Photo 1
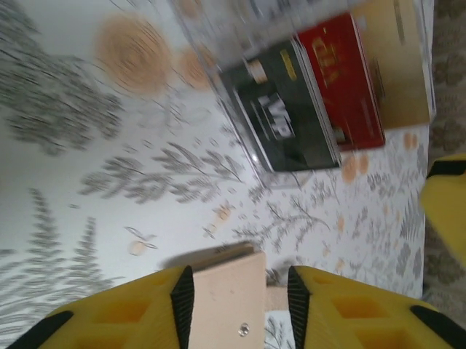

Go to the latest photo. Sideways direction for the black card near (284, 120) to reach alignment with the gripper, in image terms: left.
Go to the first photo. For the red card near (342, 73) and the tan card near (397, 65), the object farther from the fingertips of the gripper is the tan card.
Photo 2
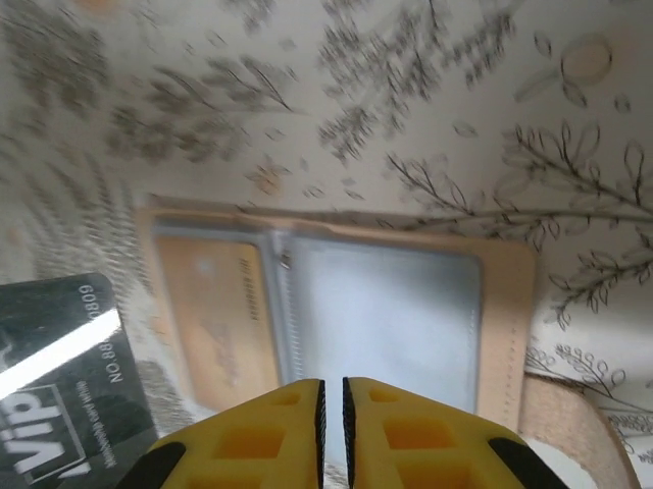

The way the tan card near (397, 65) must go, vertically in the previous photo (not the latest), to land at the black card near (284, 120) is down.
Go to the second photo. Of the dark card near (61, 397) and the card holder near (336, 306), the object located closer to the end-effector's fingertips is the card holder.
